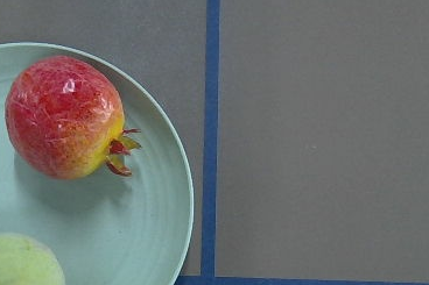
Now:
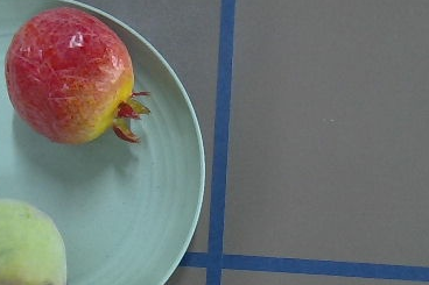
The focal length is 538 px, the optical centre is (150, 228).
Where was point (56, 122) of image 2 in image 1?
[53, 161]
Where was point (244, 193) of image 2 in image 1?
[233, 218]
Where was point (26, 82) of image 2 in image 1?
[24, 126]
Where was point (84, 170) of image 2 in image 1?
[82, 202]
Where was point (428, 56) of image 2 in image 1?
[403, 82]
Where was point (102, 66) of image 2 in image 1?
[92, 109]
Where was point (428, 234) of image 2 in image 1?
[411, 251]
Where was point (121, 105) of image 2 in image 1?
[113, 142]
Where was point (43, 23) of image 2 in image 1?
[38, 72]
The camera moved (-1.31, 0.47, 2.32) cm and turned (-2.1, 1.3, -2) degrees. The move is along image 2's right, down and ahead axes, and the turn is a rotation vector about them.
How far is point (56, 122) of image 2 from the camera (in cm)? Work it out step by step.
Match in image 1: (53, 161)
Lens distortion: small
Without the rotation = (53, 161) rotated by (2.1, -1.3, 2) degrees = (43, 137)
Parallax in y = 137 - 122 = 15 px
Pixels from centre = 137 - 228 = -91 px
Depth = (focal length * move down - pixels from centre * move ahead) / parallax = (538 * 0.47 - (-91) * 2.32) / 15 = (252.86 - (-211.12)) / 15 = 463.98 / 15 = 30.9 cm
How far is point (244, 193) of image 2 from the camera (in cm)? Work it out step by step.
Match in image 1: (233, 218)
Lens distortion: small
Without the rotation = (233, 218) rotated by (2.1, -1.3, 2) degrees = (221, 201)
Parallax in x = 221 - 244 = -23 px
Pixels from centre = 221 - 150 = 71 px
Depth = (focal length * move right - pixels from centre * move ahead) / parallax = (538 * (-1.31) - 71 * 2.32) / (-23) = (-704.78 - 164.72) / (-23) = -869.5 / (-23) = 37.8 cm
